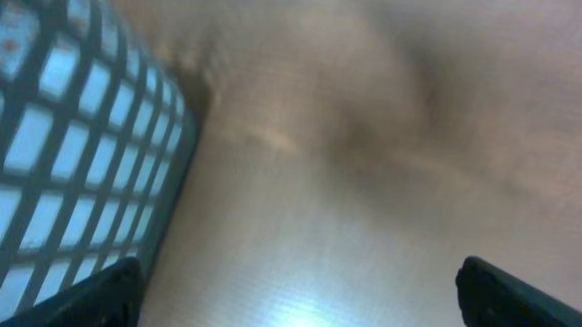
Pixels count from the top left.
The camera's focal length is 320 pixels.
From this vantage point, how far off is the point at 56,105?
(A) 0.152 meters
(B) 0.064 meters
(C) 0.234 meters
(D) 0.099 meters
(A) 0.152 meters

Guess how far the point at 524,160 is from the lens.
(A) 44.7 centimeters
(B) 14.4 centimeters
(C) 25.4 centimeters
(C) 25.4 centimeters

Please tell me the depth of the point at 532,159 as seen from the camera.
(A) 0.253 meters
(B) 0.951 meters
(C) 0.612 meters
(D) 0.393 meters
(A) 0.253 meters

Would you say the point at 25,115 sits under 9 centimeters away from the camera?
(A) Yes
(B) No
(B) No

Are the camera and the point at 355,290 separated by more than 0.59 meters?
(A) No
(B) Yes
(A) No

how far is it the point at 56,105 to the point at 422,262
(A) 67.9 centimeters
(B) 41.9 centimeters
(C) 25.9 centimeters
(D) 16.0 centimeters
(C) 25.9 centimeters

